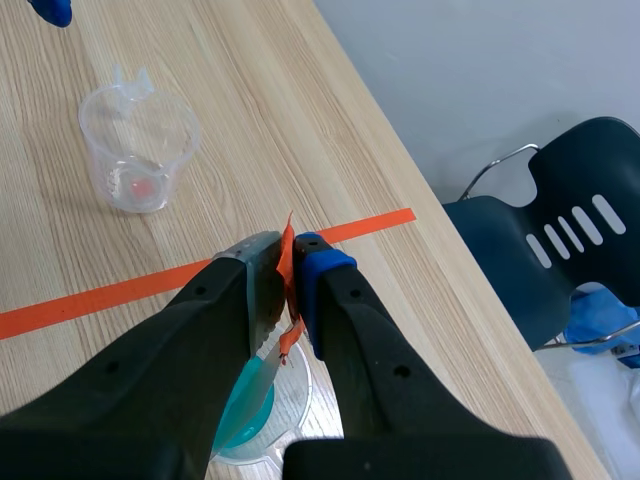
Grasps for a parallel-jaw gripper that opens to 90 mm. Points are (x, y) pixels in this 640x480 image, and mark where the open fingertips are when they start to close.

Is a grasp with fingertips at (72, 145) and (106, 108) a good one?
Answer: No

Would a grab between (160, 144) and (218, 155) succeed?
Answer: Yes

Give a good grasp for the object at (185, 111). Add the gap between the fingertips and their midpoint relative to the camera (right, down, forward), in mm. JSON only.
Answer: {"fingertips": [[141, 155], [196, 193]], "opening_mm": 60, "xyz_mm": [-143, -58, 357]}

